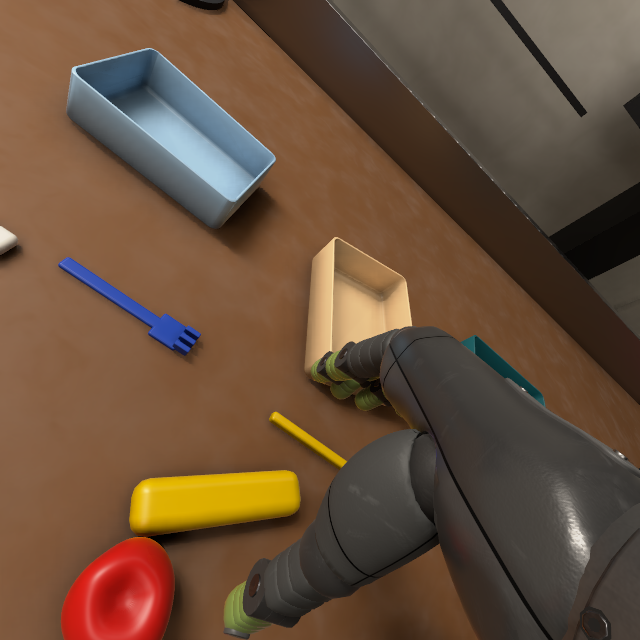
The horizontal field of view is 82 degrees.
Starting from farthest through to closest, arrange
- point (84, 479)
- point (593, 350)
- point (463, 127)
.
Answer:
point (463, 127) → point (593, 350) → point (84, 479)

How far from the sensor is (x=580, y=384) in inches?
35.15

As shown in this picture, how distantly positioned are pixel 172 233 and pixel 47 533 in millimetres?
265

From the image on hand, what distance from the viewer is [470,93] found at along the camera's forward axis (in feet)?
11.447

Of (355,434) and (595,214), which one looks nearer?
(355,434)

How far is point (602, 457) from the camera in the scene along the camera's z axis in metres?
0.071

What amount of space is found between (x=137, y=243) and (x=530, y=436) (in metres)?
0.356

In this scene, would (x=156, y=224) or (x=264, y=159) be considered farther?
(x=264, y=159)

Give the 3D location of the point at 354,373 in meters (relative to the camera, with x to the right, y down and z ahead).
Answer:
(0.017, 0.026, 0.175)

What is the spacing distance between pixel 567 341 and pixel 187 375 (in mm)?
1038

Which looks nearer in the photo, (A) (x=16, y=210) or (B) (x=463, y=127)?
(A) (x=16, y=210)

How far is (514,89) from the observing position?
11.081 feet

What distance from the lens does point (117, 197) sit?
1.156 feet

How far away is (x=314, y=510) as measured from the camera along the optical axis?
1.063 feet

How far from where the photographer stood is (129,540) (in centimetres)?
21.4

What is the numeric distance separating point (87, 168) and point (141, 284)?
131mm

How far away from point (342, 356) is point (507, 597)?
125 mm

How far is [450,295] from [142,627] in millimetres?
639

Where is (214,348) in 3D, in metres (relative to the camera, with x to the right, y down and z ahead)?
(-0.098, 0.027, 0.339)

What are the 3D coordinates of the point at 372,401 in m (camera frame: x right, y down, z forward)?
(0.032, 0.049, 0.219)

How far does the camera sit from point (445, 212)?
0.887 m

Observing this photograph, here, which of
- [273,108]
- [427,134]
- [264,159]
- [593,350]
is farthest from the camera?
[593,350]

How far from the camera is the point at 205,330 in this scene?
34.2 cm
